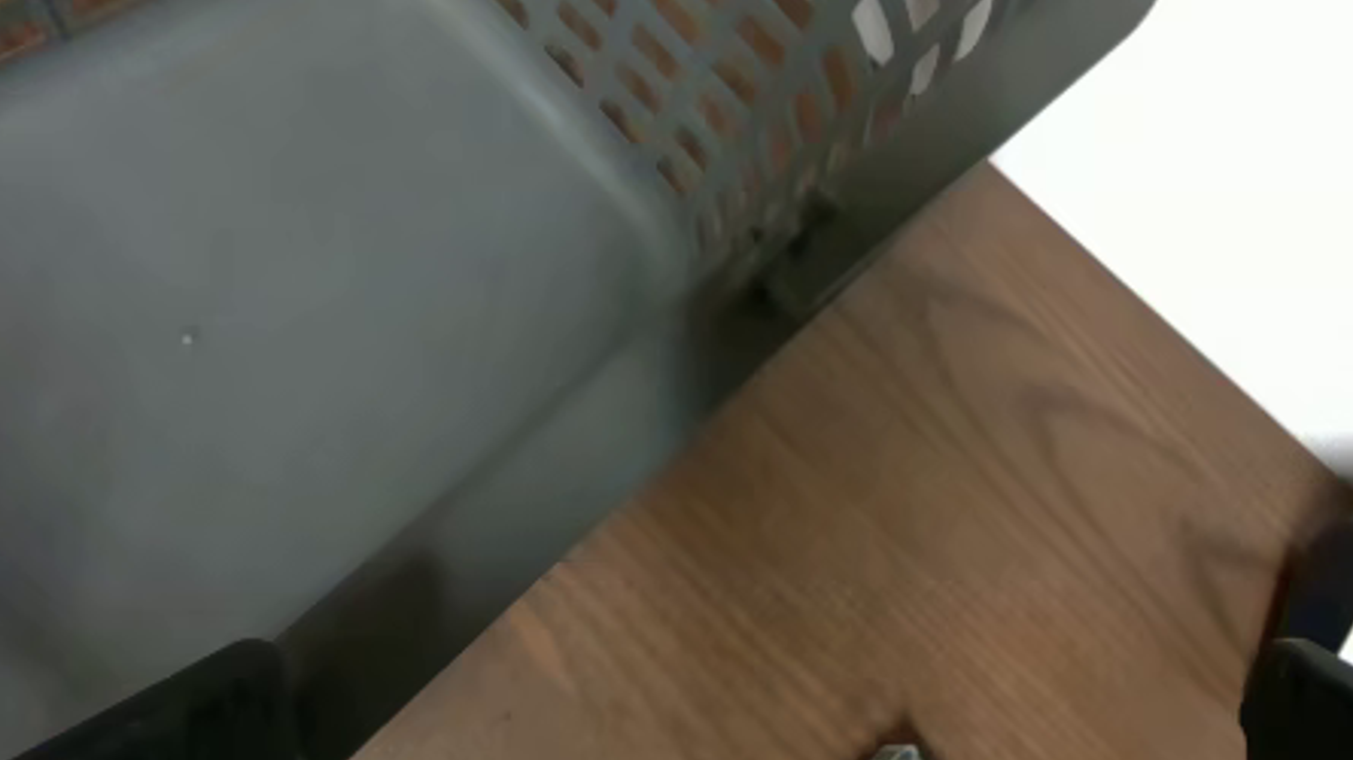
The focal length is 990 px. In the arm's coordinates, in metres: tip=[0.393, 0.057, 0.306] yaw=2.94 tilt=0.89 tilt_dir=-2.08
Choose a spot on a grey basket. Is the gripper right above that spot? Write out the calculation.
Grey basket: pixel (299, 262)
Spot straight below the gripper: (457, 731)
Gap right in the image: about -0.079 m
Gap up in the image: about 0.162 m
Image right, in the arm's axes = (cos(yaw), sin(yaw)) = (cos(2.94), sin(2.94)) = (-0.980, 0.200)
Image up, in the arm's axes = (-sin(yaw), cos(yaw)) = (-0.200, -0.980)
Move = gap right * image right + gap up * image up = -0.079 * (-0.980, 0.200) + 0.162 * (-0.200, -0.980) = (0.045, -0.175) m
New position = tip + move = (0.393, 0.057) + (0.045, -0.175) = (0.438, -0.118) m
Distance to move = sqrt(0.045^2 + (-0.175)^2) = 0.181 m
Lined up (within 0.02 m)? 0.181 >= 0.02, so no
